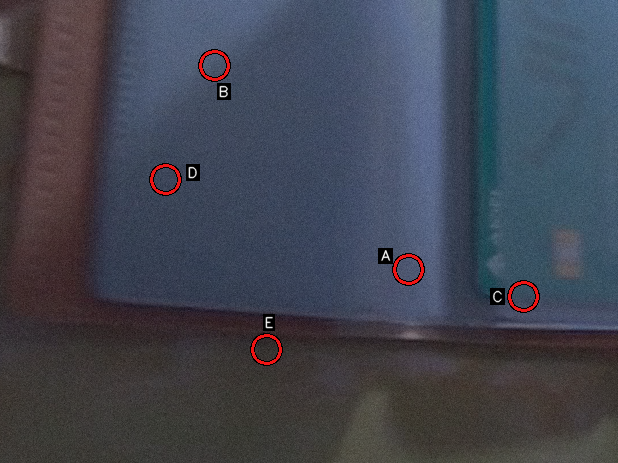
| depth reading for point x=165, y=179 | 6.1 in. |
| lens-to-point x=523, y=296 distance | 7.4 in. |
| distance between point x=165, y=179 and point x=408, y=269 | 2.0 in. |
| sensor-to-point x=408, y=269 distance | 6.9 in. |
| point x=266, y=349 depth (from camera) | 6.8 in. |
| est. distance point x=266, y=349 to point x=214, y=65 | 2.1 in. |
